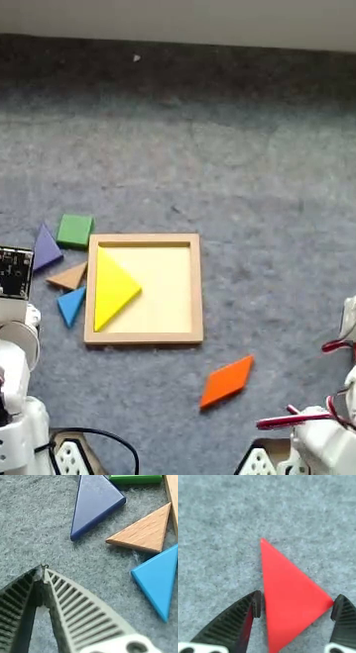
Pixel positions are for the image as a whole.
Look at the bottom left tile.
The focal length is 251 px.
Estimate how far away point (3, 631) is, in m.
0.086
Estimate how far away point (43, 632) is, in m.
0.161
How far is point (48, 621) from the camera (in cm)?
16.2
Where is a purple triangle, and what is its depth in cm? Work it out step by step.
Position in the image: (94, 499)
Endpoints: (76, 498), (121, 506)
Apparent size = √((121 − 76)² + (506 − 498)²) = 46 px
Actual size ≈ 3.1 cm
Depth = focal length × actual size / apparent size = 251 × 3.1 / 46 = 16.9 cm
